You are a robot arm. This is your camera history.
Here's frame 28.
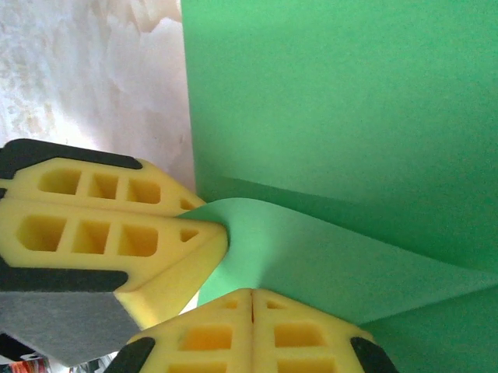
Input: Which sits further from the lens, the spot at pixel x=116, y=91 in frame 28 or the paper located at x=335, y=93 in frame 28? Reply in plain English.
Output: Between the paper located at x=335, y=93 in frame 28 and the spot at pixel x=116, y=91 in frame 28, the object deeper in the scene is the spot at pixel x=116, y=91 in frame 28.
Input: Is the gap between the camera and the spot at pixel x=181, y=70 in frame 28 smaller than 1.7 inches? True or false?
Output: False.
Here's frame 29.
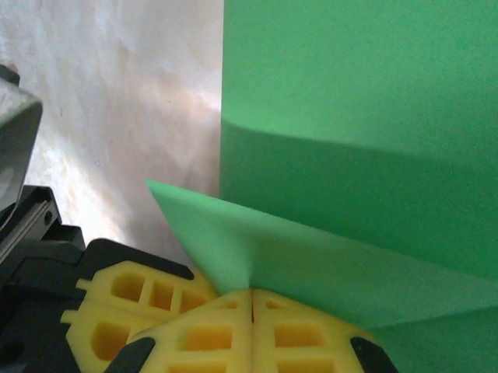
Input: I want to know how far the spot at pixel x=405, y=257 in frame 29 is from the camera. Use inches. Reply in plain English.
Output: The spot at pixel x=405, y=257 in frame 29 is at a depth of 2.4 inches.
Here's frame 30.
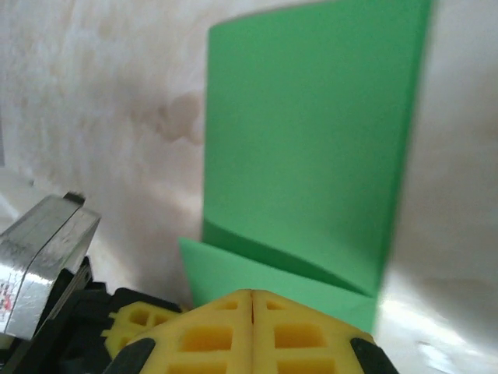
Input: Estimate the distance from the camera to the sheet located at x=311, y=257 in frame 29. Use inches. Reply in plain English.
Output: The sheet located at x=311, y=257 in frame 29 has a depth from the camera of 3.0 inches.
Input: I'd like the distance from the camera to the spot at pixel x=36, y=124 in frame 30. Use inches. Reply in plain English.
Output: From the lens, the spot at pixel x=36, y=124 in frame 30 is about 14.7 inches away.
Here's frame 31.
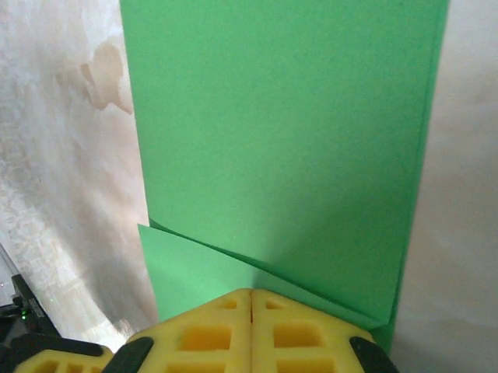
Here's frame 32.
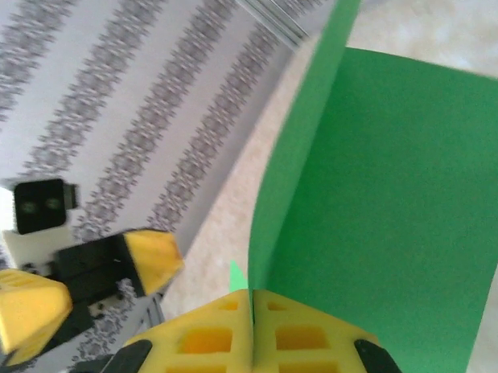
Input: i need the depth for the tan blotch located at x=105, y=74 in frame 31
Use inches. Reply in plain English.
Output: The range from the camera to the tan blotch located at x=105, y=74 in frame 31 is 5.0 inches.
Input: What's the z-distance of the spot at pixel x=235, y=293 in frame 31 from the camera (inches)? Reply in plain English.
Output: From where the picture was taken, the spot at pixel x=235, y=293 in frame 31 is about 3.4 inches away.
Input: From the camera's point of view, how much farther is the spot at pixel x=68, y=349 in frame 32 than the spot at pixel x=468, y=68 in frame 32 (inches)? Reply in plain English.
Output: The range offset of the spot at pixel x=68, y=349 in frame 32 beyond the spot at pixel x=468, y=68 in frame 32 is 14.6 inches.
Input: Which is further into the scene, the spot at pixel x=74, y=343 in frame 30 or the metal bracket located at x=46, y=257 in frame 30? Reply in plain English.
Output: Measured from the camera, the farther of the spot at pixel x=74, y=343 in frame 30 and the metal bracket located at x=46, y=257 in frame 30 is the spot at pixel x=74, y=343 in frame 30.
